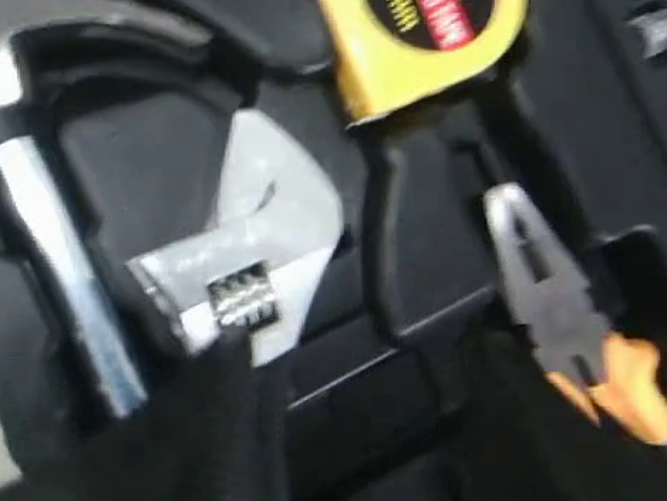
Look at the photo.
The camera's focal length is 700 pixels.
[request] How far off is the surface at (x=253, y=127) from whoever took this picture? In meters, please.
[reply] 0.171 meters.
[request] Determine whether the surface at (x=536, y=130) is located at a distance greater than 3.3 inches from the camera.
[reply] Yes.
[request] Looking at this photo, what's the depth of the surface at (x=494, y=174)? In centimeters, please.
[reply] 19.9 centimeters.
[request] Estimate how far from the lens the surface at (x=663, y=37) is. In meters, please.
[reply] 0.198 meters.
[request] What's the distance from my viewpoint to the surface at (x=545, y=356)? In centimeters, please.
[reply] 19.1 centimeters.
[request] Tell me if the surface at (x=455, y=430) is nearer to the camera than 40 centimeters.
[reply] Yes.
